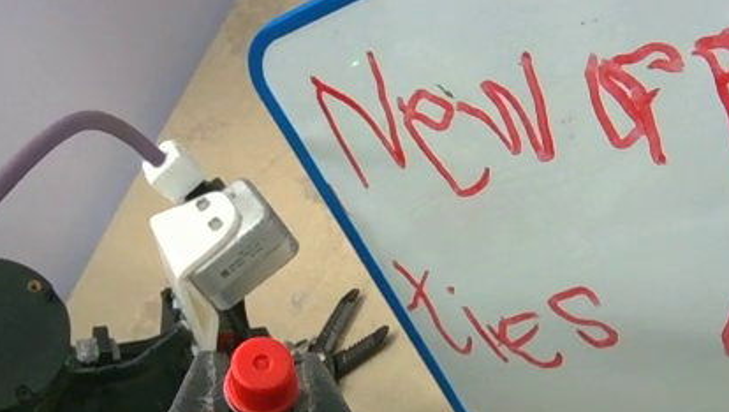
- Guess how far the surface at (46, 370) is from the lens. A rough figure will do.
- Close to 24 cm.
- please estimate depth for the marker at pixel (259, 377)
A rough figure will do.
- I'd estimate 11 cm.
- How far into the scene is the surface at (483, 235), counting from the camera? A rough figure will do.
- It's roughly 28 cm from the lens.
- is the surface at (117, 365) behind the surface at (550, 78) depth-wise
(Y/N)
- Y
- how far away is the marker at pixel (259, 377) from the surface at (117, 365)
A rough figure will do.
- My estimate is 22 cm.
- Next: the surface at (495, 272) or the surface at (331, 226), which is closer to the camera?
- I'd say the surface at (495, 272).
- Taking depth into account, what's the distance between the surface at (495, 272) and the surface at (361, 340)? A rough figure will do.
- Somewhere around 18 cm.
